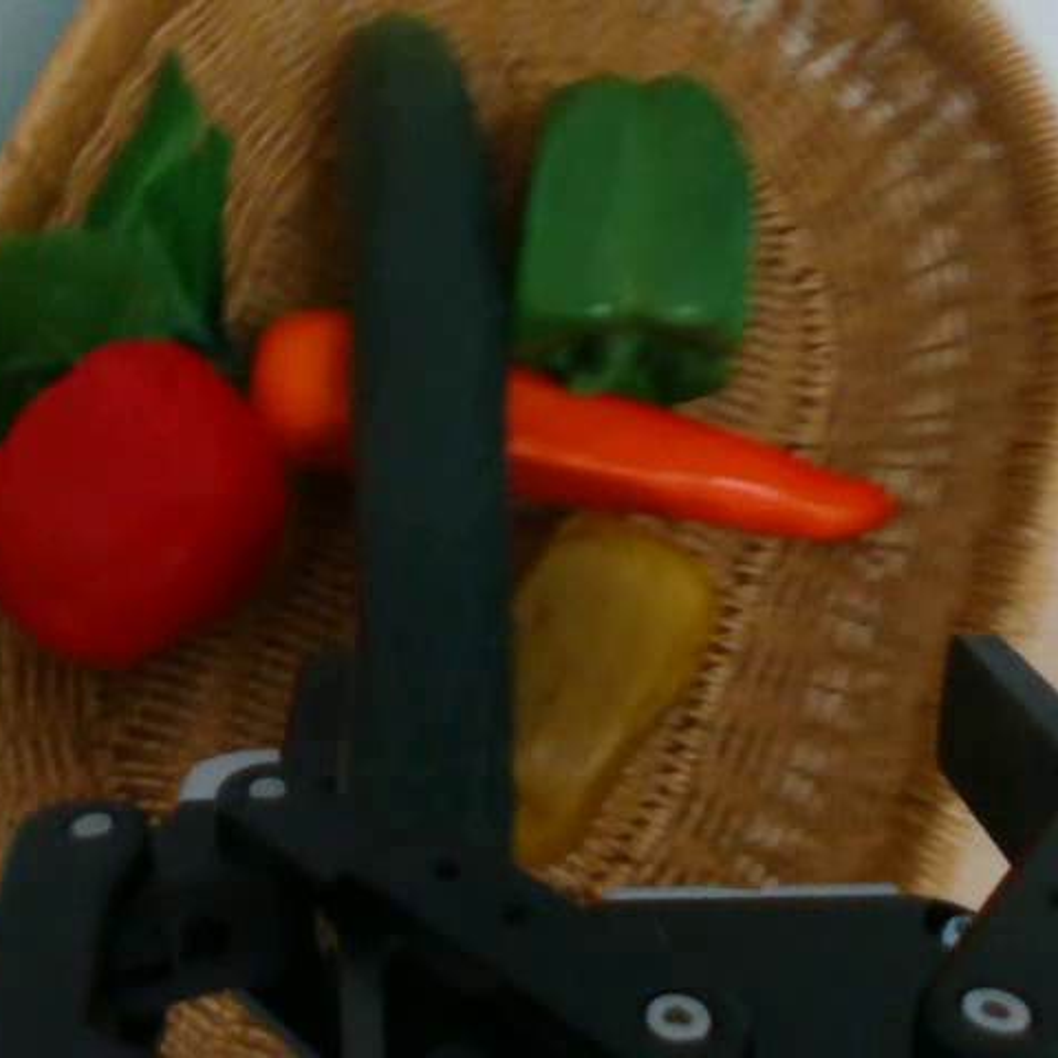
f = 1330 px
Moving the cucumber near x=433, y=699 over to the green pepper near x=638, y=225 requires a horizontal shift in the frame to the right.
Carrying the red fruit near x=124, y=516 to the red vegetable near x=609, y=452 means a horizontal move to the right in the frame.
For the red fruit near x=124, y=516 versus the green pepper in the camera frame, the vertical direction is down.
